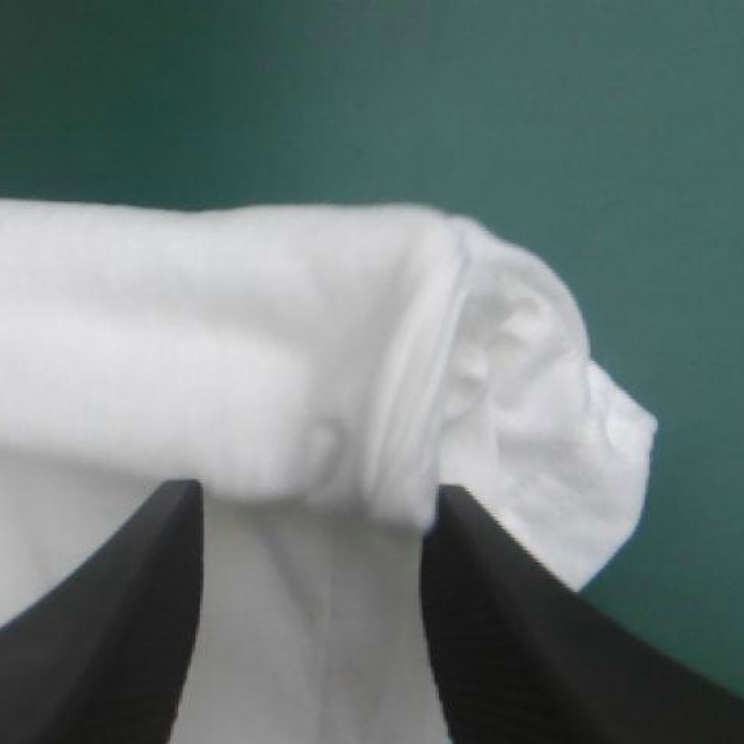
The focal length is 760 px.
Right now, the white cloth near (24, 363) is 7.7 cm from the gripper tips.
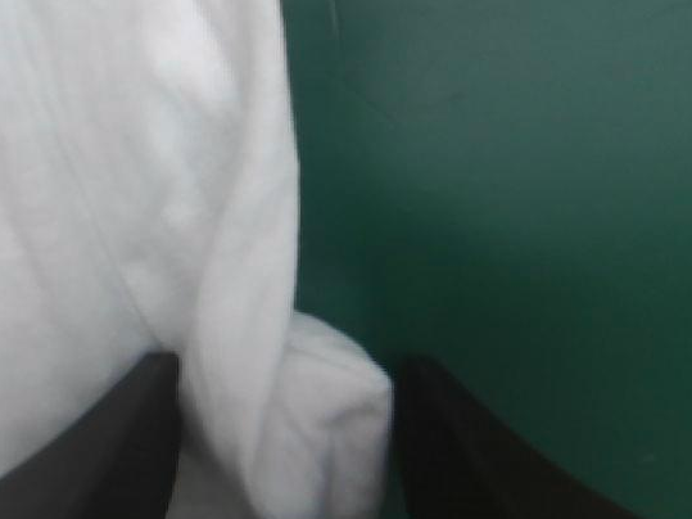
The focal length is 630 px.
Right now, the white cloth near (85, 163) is 5.8 cm from the gripper tips.
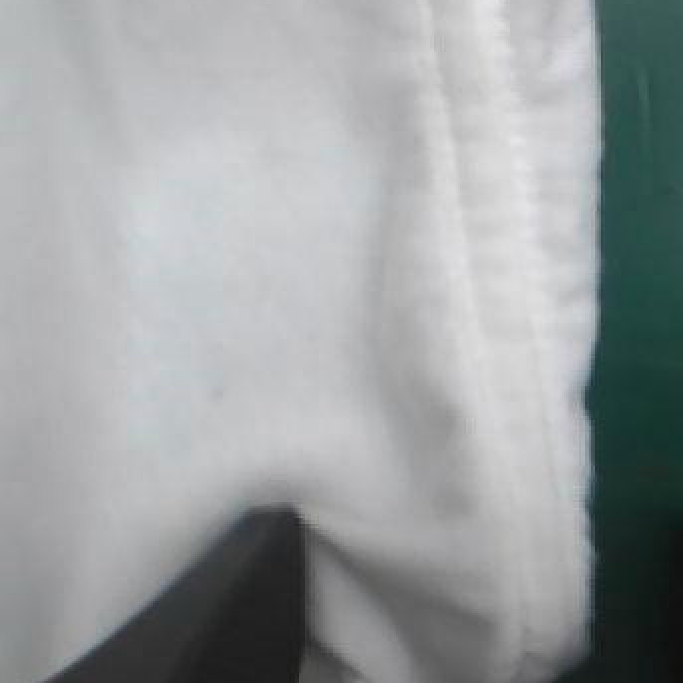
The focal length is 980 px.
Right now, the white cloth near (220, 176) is 5.9 cm from the gripper tips.
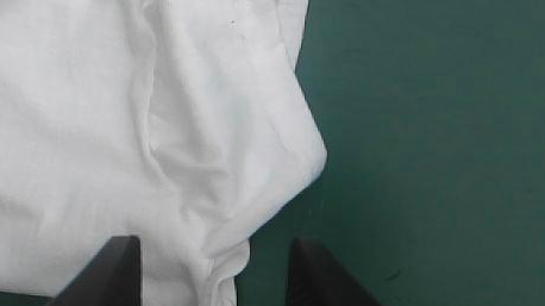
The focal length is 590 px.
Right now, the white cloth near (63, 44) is 20.0 cm from the gripper tips.
